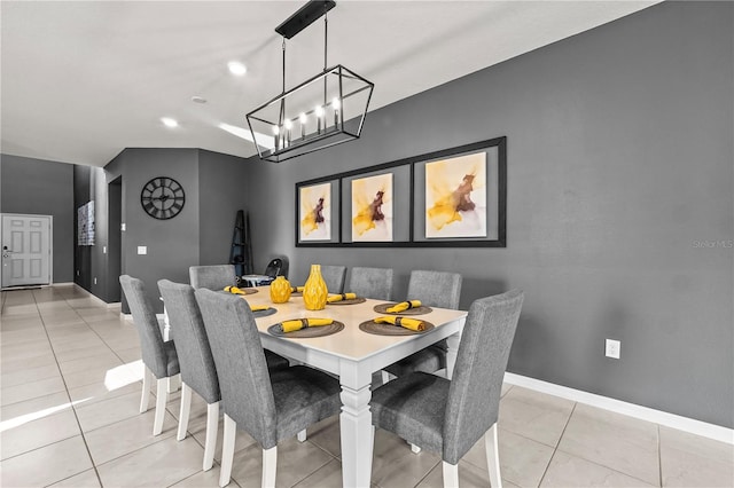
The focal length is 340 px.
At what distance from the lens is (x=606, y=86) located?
2.26m

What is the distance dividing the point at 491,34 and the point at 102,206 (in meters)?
6.92

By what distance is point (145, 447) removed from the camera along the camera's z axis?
184 centimetres

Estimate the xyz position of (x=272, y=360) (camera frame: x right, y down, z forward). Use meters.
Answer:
(-0.57, 0.70, 2.03)

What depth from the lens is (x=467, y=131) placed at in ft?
9.59

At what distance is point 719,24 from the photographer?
1.89 metres

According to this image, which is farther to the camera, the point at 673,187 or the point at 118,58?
the point at 118,58

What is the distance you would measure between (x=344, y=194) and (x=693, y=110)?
2918 mm

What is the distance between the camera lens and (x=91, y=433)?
198 cm

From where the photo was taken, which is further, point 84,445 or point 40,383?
point 40,383

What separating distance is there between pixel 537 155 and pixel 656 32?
3.07 ft

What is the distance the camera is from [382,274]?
9.12 ft

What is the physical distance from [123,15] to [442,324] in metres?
2.66

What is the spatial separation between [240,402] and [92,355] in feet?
9.87

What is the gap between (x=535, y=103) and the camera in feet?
8.41

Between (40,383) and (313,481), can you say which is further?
(40,383)

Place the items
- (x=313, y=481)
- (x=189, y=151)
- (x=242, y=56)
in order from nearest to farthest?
(x=313, y=481) → (x=242, y=56) → (x=189, y=151)

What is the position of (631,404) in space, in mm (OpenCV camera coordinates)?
(1689, 1030, 2145)

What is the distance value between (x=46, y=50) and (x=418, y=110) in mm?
2949

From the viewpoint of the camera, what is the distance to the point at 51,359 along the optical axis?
325 cm

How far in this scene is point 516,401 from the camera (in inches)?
93.7

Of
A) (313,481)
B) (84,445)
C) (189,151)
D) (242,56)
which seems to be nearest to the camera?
(313,481)

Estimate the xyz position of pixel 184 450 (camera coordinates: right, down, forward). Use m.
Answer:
(-0.99, 1.12, 1.81)
